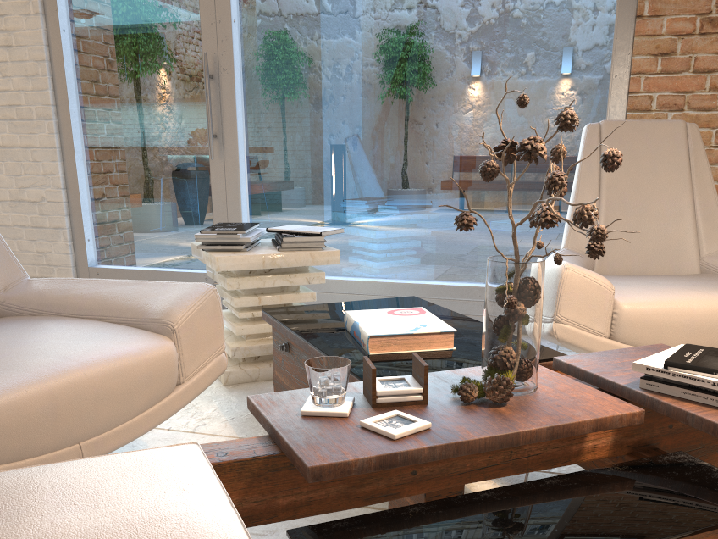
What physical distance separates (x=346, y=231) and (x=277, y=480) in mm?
2720

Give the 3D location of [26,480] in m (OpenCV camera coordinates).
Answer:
(-0.48, 0.30, 1.04)

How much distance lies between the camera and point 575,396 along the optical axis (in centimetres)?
150

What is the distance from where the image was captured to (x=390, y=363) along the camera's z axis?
191 centimetres

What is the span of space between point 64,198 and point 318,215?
4.96ft

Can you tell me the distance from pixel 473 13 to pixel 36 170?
2542mm

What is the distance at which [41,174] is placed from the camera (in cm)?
436

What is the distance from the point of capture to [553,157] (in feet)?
4.82

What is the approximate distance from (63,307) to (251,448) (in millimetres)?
1013

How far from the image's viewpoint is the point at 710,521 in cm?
110

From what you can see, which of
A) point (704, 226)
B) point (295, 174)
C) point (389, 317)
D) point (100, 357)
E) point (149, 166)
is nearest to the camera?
point (100, 357)

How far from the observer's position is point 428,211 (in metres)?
3.81

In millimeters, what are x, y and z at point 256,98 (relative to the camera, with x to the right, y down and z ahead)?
(-523, -859, 4000)

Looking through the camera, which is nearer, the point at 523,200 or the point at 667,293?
the point at 667,293

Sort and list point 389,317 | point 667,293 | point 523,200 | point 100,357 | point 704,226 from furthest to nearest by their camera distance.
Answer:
point 523,200, point 704,226, point 667,293, point 389,317, point 100,357

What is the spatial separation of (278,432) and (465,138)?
8.68 feet

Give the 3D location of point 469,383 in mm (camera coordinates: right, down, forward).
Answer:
(220, 225, 1449)

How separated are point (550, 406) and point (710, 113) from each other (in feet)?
7.68

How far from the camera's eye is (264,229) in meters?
3.22

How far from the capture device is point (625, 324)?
232cm

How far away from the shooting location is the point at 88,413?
5.38 feet

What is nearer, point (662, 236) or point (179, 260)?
point (662, 236)

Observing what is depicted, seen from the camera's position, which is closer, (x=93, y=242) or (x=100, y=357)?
(x=100, y=357)
